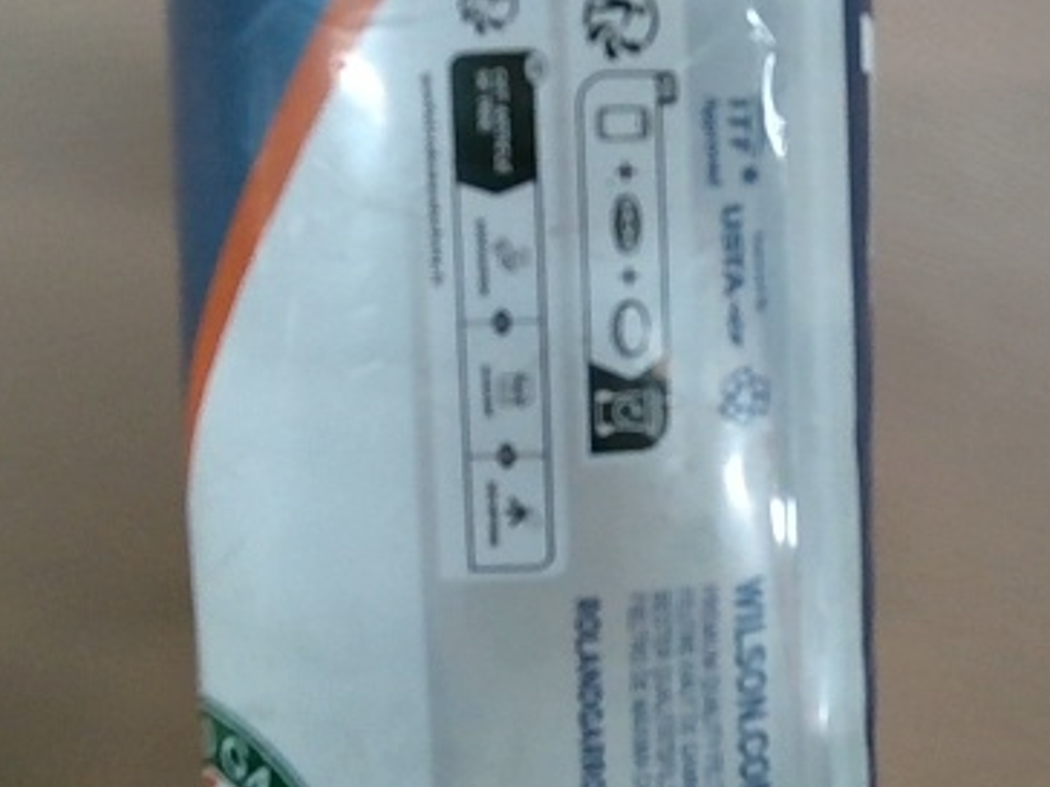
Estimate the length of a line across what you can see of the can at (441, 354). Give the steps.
Real size ≈ 5.9 cm
Edge pixels: (186, 354), (866, 354)
Apparent size = 866 - 186 = 680 px
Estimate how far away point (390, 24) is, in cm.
8.6
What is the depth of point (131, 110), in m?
0.235
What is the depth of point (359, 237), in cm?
8.7
